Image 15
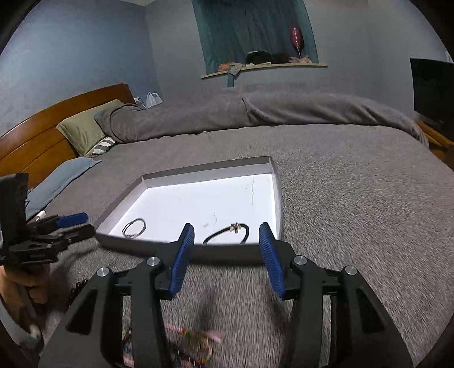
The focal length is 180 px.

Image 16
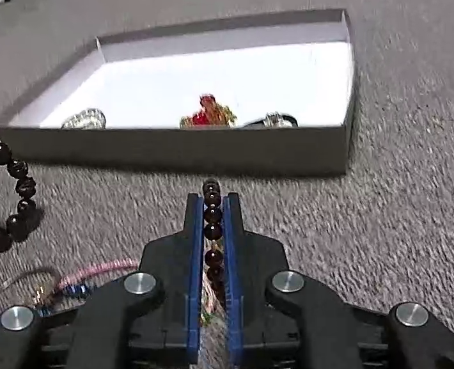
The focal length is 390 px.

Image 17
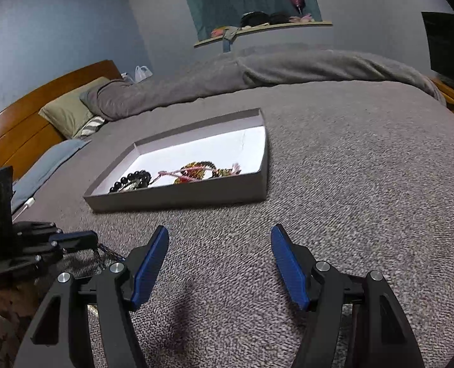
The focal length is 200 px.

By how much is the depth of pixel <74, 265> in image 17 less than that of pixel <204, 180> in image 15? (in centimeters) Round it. 17
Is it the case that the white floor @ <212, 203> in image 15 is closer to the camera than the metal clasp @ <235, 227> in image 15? nope
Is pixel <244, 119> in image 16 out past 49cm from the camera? nope
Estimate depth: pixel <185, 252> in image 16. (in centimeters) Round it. 10
